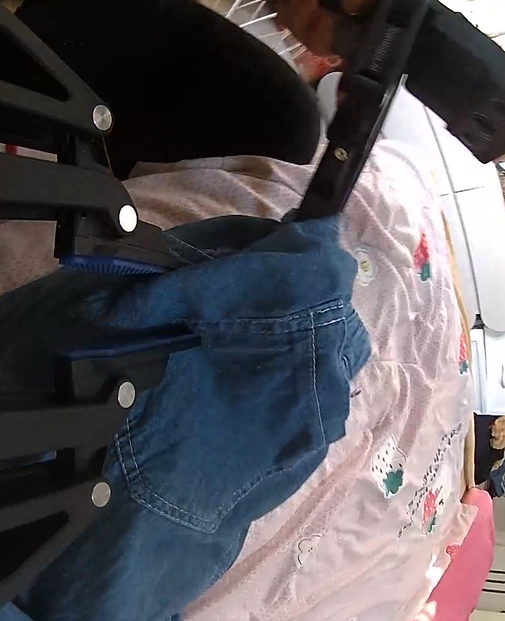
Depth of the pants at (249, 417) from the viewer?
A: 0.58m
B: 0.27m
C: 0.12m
C: 0.12m
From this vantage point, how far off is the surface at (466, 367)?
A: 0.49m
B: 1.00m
A: 0.49m
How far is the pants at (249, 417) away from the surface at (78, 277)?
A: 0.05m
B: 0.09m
B: 0.09m
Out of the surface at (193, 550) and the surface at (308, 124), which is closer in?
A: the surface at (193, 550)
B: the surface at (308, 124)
A: the surface at (193, 550)
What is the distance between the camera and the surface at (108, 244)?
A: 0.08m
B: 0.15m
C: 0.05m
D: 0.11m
A: 0.08m
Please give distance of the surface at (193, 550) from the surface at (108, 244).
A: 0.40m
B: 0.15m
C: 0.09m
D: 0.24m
B: 0.15m
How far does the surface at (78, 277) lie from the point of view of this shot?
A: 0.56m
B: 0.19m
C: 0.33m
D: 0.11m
D: 0.11m
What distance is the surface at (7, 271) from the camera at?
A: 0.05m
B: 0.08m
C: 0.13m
C: 0.13m
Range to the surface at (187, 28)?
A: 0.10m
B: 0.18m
B: 0.18m
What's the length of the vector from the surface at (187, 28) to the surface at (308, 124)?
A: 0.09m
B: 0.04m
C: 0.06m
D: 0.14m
D: 0.14m
